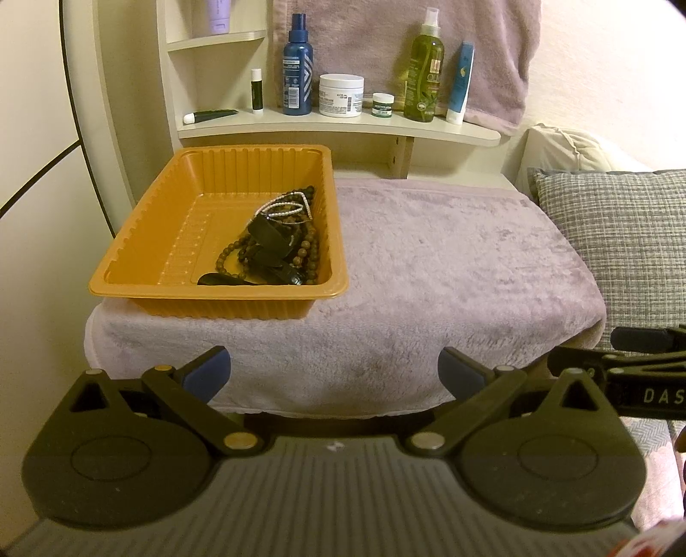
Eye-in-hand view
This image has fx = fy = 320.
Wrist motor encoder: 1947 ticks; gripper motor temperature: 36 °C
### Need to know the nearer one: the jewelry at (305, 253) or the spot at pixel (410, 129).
jewelry at (305, 253)

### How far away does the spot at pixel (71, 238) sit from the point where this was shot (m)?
0.402

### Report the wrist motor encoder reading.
The wrist motor encoder reads 1947 ticks.

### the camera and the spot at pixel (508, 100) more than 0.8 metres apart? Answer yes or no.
no

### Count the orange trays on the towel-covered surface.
There is one orange tray.

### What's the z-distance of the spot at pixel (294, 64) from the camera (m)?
0.361

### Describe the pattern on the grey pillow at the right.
Fine dark and light checks

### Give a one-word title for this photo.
Toiletries

